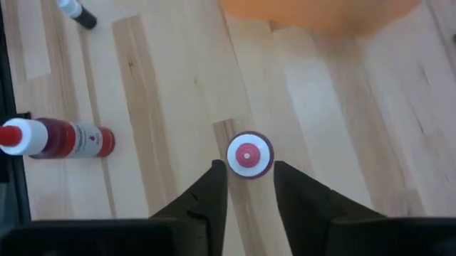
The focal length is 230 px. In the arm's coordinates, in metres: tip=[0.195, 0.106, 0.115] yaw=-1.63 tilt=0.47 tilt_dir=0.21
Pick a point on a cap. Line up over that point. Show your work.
Cap: at (30, 145)
Going straight down, the gripper lands at: (253, 166)
Offset right in the picture ≈ -0.164 m
Offset up in the picture ≈ 0.012 m
Picture right, in the arm's axes = (cos(yaw), sin(yaw)) = (cos(-1.63), sin(-1.63)) = (-0.059, -0.998)
Picture up, in the arm's axes = (-sin(yaw), cos(yaw)) = (0.998, -0.059)
Move = offset right * picture right + offset up * picture up = -0.164 * (-0.059, -0.998) + 0.012 * (0.998, -0.059) = (0.022, 0.163) m
Target = tip + move = (0.195, 0.106) + (0.022, 0.163) = (0.217, 0.269) m
Length of the move = sqrt(0.022^2 + 0.163^2) = 0.164 m
Lined up already (within 0.02 m)? 0.164 >= 0.02, so no
